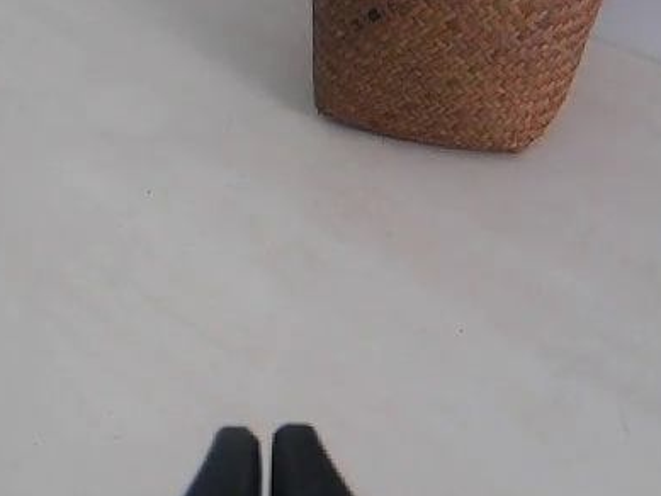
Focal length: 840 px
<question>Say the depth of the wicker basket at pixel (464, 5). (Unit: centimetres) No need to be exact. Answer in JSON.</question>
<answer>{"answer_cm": 50}</answer>
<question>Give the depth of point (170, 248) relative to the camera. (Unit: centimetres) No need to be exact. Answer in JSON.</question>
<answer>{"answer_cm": 51}</answer>
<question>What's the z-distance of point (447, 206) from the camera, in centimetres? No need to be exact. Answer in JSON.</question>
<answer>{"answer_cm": 54}</answer>
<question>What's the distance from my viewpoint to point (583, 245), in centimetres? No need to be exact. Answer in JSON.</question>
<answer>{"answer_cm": 52}</answer>
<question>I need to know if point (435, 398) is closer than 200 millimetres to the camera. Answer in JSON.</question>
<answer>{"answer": false}</answer>
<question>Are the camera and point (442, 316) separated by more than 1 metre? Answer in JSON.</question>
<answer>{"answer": false}</answer>
